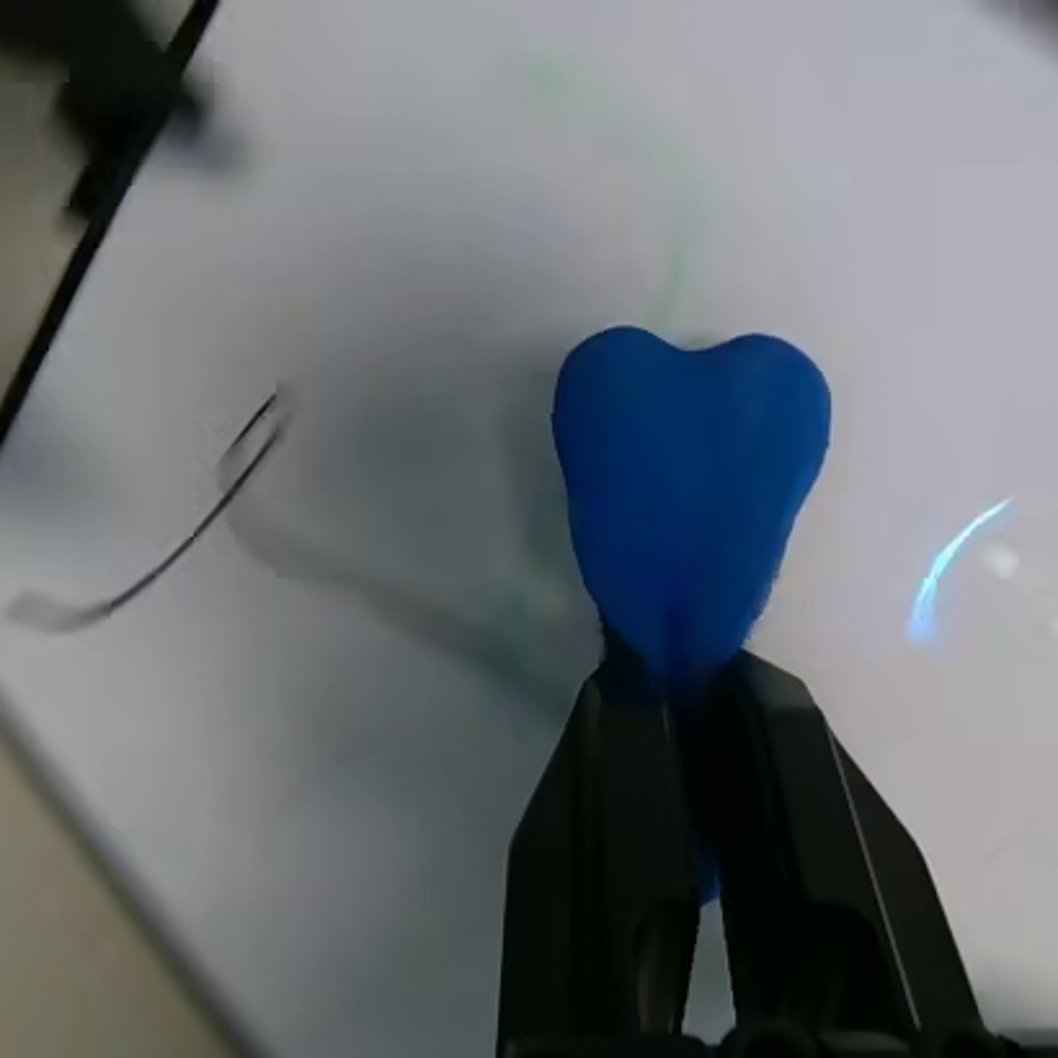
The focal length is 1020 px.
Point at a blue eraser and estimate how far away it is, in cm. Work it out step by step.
Position in the image: (692, 450)
Endpoints: (674, 693), (695, 353)
Size in the image = sqrt((695 - 674)^2 + (693 - 353)^2) = 341 px
Real size: about 4.1 cm
Distance from the camera = focal length * real size / size in the image = 1020 * 4.1 / 341 = 12.3 cm
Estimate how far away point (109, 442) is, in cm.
20.1
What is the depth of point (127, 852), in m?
0.204
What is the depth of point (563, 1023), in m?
0.076
